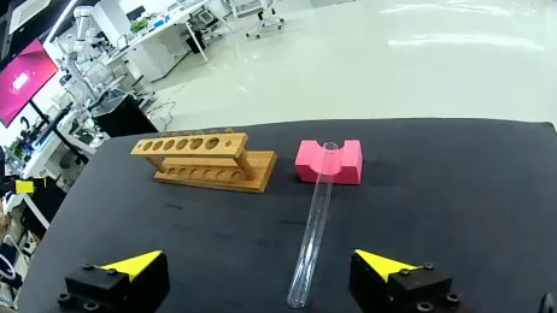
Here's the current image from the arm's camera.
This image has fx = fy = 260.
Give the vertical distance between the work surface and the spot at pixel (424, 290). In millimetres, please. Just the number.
184
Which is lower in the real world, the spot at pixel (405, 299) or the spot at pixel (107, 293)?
spot at pixel (405, 299)
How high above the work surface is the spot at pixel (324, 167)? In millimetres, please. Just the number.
22
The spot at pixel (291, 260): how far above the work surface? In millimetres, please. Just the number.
0
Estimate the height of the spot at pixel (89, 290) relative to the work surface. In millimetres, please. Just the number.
224
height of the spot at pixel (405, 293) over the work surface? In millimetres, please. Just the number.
187
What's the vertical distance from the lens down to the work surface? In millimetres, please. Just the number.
271
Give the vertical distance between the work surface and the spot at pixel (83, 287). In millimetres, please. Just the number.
225
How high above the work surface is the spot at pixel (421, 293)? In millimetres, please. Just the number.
183
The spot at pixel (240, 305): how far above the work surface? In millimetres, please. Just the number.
0
